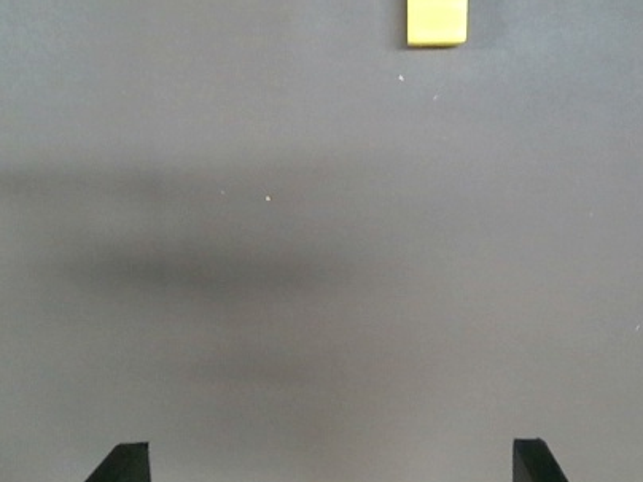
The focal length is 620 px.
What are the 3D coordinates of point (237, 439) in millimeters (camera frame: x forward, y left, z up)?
(686, 90, -217)

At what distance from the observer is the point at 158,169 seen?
0.621 m

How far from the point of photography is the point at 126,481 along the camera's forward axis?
142 millimetres

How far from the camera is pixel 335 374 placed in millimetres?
652

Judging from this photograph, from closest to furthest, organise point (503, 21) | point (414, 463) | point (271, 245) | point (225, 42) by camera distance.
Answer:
1. point (503, 21)
2. point (225, 42)
3. point (271, 245)
4. point (414, 463)

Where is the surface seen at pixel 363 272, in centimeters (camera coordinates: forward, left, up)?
(62.1, -4.3, -3.2)

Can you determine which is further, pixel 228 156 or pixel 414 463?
pixel 414 463

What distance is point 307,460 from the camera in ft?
2.238

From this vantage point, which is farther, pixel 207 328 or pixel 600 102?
pixel 207 328

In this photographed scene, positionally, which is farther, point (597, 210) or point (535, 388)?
point (535, 388)

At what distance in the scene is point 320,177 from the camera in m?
0.602

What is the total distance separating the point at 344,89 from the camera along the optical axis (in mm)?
579

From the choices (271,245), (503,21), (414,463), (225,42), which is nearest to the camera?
(503,21)

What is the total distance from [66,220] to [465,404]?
454 millimetres

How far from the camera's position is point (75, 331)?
0.676 metres

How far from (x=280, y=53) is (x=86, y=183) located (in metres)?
0.235

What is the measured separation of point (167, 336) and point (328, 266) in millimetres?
189

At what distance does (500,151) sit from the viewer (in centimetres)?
57.4

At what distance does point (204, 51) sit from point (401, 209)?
240mm

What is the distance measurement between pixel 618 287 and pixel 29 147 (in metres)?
0.601

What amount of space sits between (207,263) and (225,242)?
0.029 m

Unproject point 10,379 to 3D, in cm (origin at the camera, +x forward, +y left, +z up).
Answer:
(70.1, 33.8, -15.1)

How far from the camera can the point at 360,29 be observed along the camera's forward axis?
56.4 centimetres
